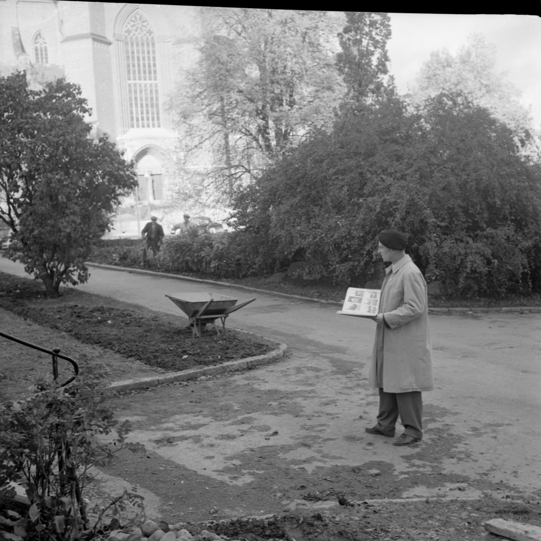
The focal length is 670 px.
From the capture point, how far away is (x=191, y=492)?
4.36m

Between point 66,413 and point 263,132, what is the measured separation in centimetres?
1879

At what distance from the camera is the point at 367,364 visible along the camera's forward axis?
822 cm

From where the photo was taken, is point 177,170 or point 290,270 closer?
point 290,270

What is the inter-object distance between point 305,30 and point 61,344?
14589mm

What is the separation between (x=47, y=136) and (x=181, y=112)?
9569 mm

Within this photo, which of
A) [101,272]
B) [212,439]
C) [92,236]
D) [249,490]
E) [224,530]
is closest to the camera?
[224,530]

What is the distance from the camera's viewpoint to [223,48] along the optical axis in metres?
20.4

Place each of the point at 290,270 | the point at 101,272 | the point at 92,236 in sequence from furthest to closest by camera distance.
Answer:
1. the point at 101,272
2. the point at 290,270
3. the point at 92,236

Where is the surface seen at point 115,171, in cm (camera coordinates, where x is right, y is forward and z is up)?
(-298, 1283, 191)

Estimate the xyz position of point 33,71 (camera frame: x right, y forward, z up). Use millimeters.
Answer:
(-5052, 14188, 4222)

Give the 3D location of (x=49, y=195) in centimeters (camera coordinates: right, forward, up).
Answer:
(-417, 1258, 141)

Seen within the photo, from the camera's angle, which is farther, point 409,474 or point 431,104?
point 431,104

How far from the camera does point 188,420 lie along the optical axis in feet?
19.6

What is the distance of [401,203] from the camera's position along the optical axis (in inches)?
491

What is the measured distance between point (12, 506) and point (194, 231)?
51.2ft

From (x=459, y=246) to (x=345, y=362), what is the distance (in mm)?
5141

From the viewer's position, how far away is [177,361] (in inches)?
313

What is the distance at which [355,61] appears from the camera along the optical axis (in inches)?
835

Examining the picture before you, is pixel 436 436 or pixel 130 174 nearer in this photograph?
pixel 436 436

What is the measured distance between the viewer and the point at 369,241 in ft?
44.0

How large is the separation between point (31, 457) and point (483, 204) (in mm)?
11408

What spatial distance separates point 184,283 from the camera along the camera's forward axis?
661 inches
